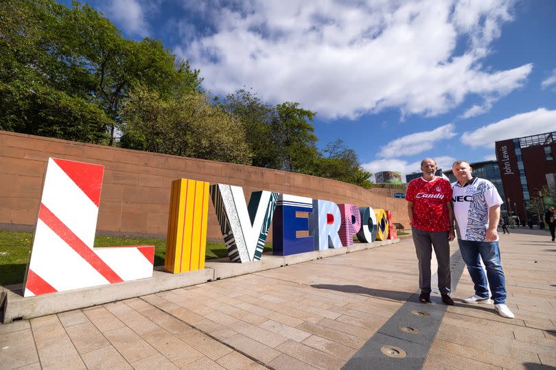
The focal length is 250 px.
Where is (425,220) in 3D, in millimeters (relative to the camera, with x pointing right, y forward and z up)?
(2219, 3773, -528)

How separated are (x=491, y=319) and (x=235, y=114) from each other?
24.3 m

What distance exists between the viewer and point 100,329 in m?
2.84

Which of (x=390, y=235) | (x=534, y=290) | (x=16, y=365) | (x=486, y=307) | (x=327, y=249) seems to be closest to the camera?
(x=16, y=365)

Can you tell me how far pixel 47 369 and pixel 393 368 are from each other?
2859 mm

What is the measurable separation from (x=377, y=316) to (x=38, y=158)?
36.1 feet

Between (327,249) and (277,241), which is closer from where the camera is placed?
(277,241)

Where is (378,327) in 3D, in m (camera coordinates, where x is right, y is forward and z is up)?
(1.18, 2.93, -1.66)

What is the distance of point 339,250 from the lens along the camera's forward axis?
9445 mm

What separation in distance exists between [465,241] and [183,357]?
12.8ft

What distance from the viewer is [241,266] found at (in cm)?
578

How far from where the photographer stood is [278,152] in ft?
87.4

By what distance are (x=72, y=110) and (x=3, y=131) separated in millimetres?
5673

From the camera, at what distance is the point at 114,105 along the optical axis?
19.3 m

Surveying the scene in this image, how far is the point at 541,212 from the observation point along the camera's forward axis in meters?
56.3

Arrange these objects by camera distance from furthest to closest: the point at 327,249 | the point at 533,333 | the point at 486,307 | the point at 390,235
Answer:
the point at 390,235
the point at 327,249
the point at 486,307
the point at 533,333

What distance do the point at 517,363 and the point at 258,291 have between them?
3.35 m

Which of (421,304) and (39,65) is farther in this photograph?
(39,65)

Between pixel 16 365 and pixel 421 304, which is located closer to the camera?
pixel 16 365

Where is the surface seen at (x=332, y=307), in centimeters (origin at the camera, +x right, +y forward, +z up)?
(79, 364, -178)

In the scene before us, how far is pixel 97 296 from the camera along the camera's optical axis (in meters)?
3.63

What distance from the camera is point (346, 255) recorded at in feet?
30.3

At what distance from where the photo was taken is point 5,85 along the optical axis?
11.1 meters
